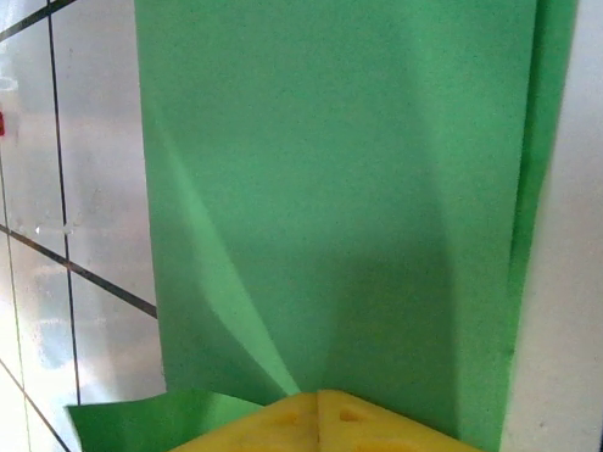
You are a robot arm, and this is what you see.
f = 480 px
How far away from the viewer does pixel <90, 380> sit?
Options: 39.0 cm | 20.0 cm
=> 20.0 cm
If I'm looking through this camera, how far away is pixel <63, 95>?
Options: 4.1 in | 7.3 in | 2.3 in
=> 7.3 in
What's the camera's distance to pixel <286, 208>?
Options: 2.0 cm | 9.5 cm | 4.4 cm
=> 9.5 cm
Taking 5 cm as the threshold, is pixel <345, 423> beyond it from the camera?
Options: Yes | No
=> Yes
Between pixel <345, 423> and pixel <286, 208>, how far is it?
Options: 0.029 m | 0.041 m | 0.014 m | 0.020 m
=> 0.041 m
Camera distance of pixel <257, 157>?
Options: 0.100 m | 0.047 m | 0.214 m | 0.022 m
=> 0.100 m
